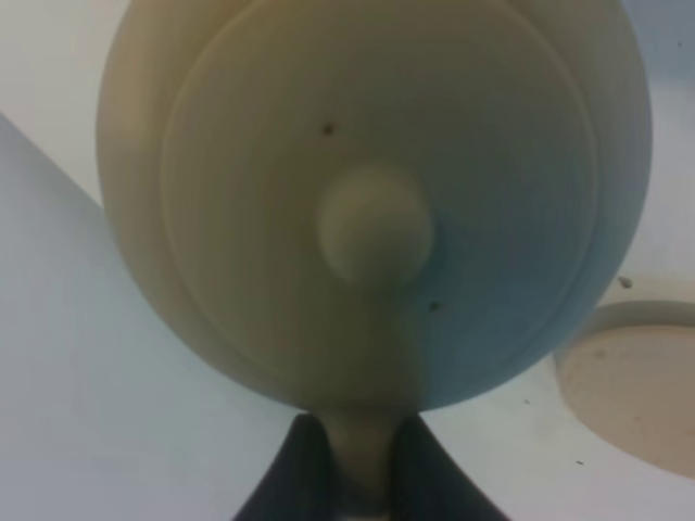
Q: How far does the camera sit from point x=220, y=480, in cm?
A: 44.7
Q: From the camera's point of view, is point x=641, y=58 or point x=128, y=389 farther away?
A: point x=128, y=389
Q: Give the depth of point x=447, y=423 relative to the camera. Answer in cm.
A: 37.1
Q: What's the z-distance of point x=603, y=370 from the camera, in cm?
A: 28.2
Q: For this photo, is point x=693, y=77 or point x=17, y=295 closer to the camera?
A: point x=693, y=77
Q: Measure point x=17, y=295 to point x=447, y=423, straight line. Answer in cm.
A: 23.6
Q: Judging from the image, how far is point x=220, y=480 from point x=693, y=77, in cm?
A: 37.7
